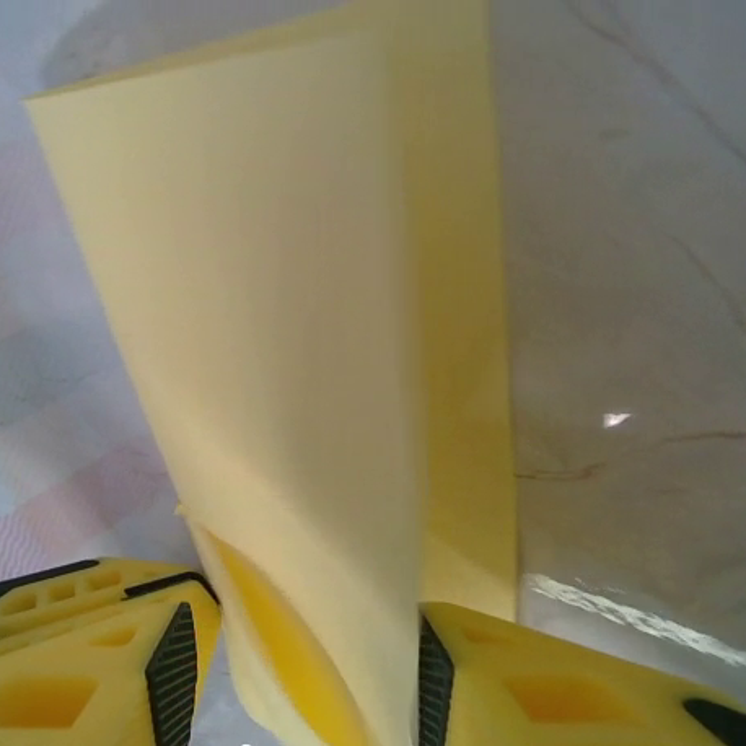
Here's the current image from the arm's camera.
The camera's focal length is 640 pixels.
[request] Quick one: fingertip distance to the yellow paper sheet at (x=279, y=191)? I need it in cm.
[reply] 6.4cm
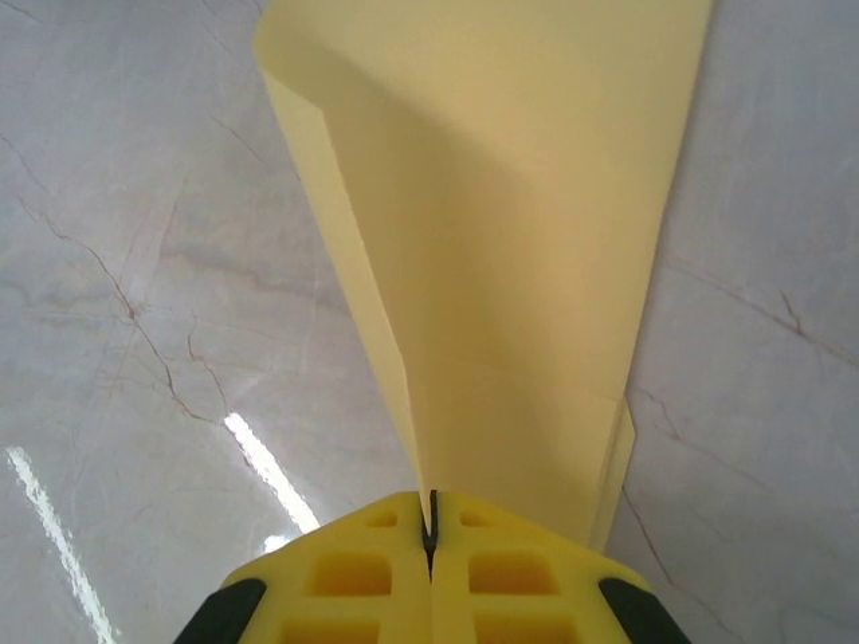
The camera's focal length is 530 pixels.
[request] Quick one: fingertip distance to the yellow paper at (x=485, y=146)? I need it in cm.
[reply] 7.9cm
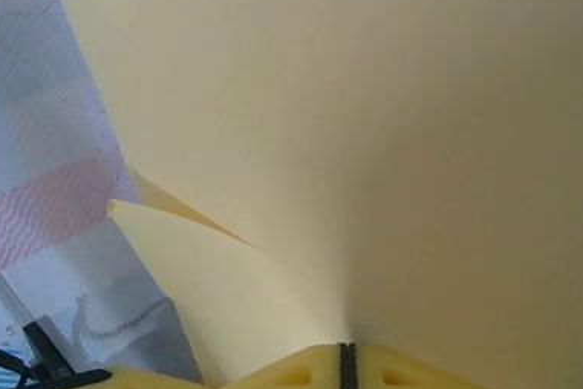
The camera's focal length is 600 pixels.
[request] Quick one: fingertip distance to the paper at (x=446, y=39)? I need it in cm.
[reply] 6.0cm
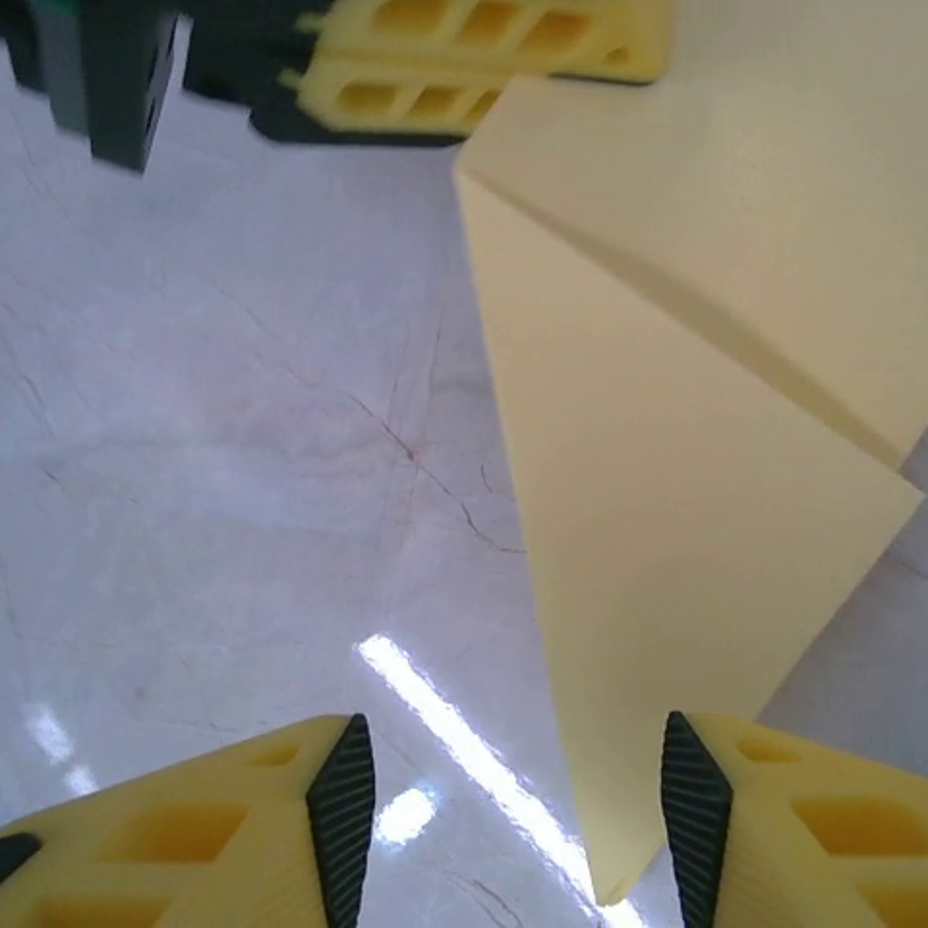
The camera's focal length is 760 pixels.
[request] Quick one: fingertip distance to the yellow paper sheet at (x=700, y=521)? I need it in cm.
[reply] 5.7cm
